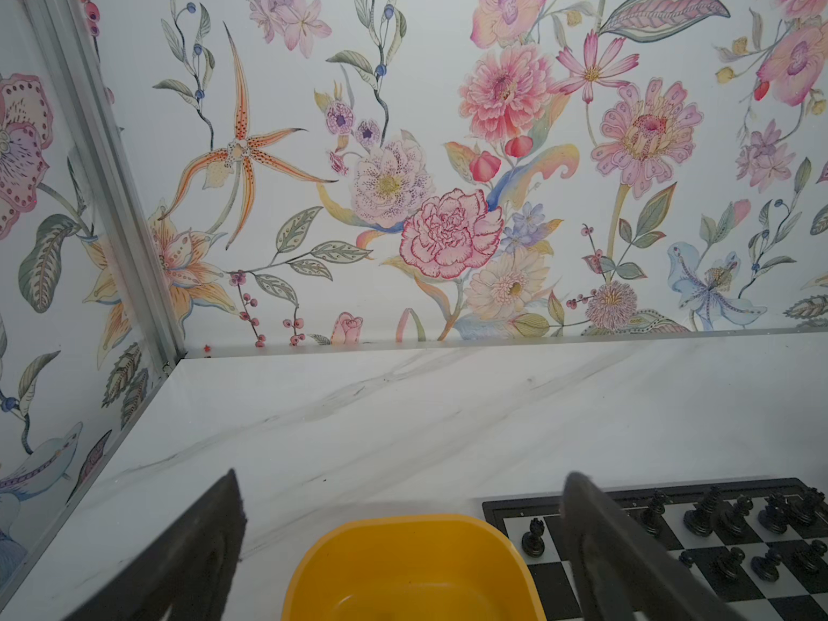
To shift the view from the tiny black pawn at (771, 517) toward the small black pawn at (532, 543), should the camera pan left or right?
=> Left
To set a block down between the tiny black pawn at (771, 517) and the small black pawn at (532, 543) in the image, which side of the small black pawn at (532, 543) should it go on, right or left?
=> Right
